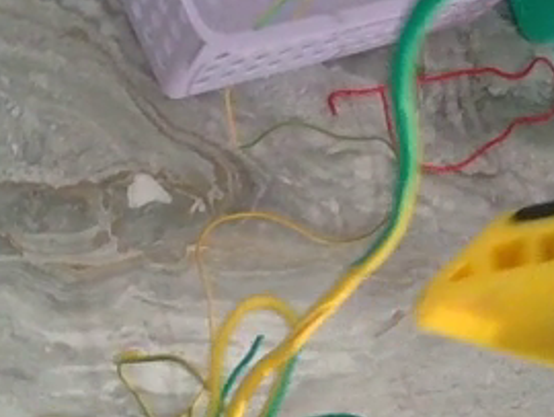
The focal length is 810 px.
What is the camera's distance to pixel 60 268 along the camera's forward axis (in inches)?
15.21

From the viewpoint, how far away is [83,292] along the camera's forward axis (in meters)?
0.387

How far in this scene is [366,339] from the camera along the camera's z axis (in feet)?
1.424

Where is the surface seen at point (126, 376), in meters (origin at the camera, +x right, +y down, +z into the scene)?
(-0.068, 0.077, 0.382)

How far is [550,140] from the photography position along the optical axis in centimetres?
53.7

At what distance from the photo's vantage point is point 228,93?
1.479 ft

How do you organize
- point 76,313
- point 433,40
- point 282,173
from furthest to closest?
point 433,40 → point 282,173 → point 76,313

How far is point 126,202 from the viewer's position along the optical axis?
408mm

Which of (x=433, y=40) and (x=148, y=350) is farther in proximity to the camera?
(x=433, y=40)

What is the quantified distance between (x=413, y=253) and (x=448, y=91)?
0.392 feet

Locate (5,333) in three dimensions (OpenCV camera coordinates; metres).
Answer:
(-0.117, 0.054, 0.368)

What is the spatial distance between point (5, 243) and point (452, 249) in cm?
24.6

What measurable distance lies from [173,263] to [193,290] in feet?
0.054

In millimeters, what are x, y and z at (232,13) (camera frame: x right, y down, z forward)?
(-25, -112, 465)

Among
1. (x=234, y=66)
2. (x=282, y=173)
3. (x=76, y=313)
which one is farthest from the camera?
(x=282, y=173)

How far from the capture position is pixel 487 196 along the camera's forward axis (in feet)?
1.637

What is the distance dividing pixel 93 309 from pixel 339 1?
0.242 metres

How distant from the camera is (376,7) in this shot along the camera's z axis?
0.402 metres

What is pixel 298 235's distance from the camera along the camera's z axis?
1.441ft

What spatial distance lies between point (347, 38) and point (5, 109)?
18.0cm

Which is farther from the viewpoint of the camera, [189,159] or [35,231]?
[189,159]

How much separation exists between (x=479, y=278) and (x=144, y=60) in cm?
27.5
